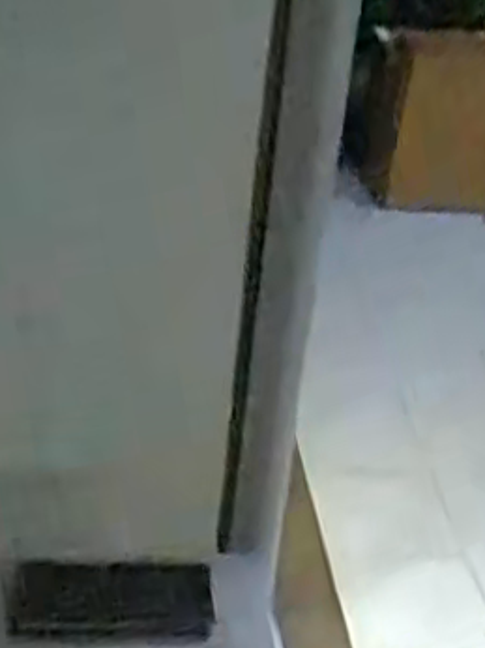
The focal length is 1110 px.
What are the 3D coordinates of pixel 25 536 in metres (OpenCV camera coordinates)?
(-0.198, 0.193, 0.999)

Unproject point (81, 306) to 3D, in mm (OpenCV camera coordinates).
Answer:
(-129, -13, 905)

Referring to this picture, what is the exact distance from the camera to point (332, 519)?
6.495ft

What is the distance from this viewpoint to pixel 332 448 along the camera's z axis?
2.035 metres

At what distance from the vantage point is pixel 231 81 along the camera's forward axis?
121.2 cm

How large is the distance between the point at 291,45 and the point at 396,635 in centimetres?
128.9

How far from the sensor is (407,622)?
79.12 inches

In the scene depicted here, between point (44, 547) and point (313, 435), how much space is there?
3.301ft

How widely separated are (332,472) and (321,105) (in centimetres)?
102.7

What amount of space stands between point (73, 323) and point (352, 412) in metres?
1.293

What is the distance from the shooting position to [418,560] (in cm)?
208.2

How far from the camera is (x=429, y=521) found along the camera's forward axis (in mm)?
2153

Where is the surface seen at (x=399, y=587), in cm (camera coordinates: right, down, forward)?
(29.6, 49.2, 203.8)

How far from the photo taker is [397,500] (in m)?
2.109

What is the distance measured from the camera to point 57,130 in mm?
668

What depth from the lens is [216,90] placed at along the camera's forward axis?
3.923 ft
